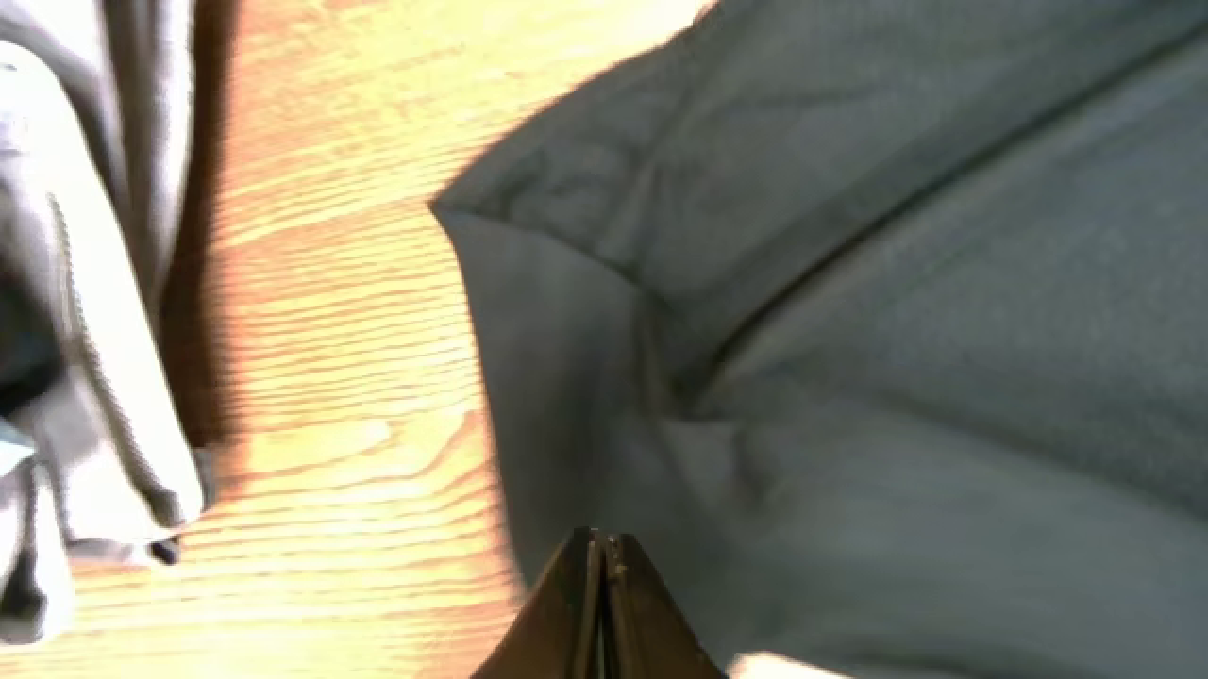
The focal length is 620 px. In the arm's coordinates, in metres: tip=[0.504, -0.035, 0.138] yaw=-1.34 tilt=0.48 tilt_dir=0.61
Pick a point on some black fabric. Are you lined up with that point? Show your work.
Black fabric: at (833, 244)
Where the gripper would land: (675, 427)
Offset right in the picture ≈ 0.058 m
Offset up in the picture ≈ 0.068 m
Picture right, in the arm's axes = (cos(yaw), sin(yaw)) = (cos(-1.34), sin(-1.34)) = (0.229, -0.973)
Picture up, in the arm's axes = (-sin(yaw), cos(yaw)) = (0.973, 0.229)
Move = offset right * picture right + offset up * picture up = 0.058 * (0.229, -0.973) + 0.068 * (0.973, 0.229) = (0.079, -0.041) m
New position = tip + move = (0.504, -0.035) + (0.079, -0.041) = (0.583, -0.076) m
Distance to move = sqrt(0.079^2 + (-0.041)^2) = 0.089 m
Lined up (within 0.02 m)? 0.089 >= 0.02, so no
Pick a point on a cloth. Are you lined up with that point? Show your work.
Cloth: at (106, 491)
Where the gripper would land: (675, 427)
Offset right in the picture ≈ -0.203 m
Offset up in the picture ≈ -0.023 m
Picture right, in the arm's axes = (cos(yaw), sin(yaw)) = (cos(-1.34), sin(-1.34)) = (0.229, -0.973)
Picture up, in the arm's axes = (-sin(yaw), cos(yaw)) = (0.973, 0.229)
Move = offset right * picture right + offset up * picture up = -0.203 * (0.229, -0.973) + (-0.023) * (0.973, 0.229) = (-0.069, 0.192) m
New position = tip + move = (0.504, -0.035) + (-0.069, 0.192) = (0.435, 0.157) m
Distance to move = sqrt((-0.069)^2 + 0.192^2) = 0.204 m
Lined up (within 0.02 m)? 0.204 >= 0.02, so no
